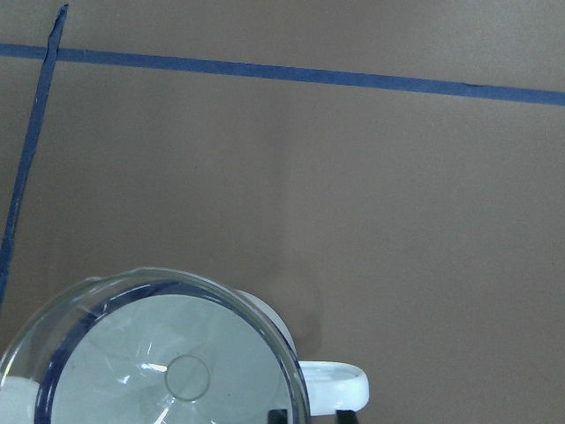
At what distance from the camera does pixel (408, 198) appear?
around 27.1 centimetres
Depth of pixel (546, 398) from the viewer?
around 24.9 centimetres
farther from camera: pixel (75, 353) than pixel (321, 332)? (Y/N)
N
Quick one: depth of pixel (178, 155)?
around 28.5 centimetres
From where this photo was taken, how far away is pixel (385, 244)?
around 26.8 centimetres
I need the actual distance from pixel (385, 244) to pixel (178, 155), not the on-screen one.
around 15.3 centimetres
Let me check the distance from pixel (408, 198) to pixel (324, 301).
around 8.8 centimetres
